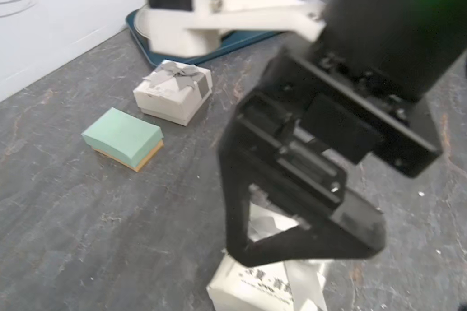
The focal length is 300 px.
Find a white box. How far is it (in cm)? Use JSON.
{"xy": [172, 99], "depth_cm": 37.0}
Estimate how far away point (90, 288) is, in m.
0.27
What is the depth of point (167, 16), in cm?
14.8
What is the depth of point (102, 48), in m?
0.54
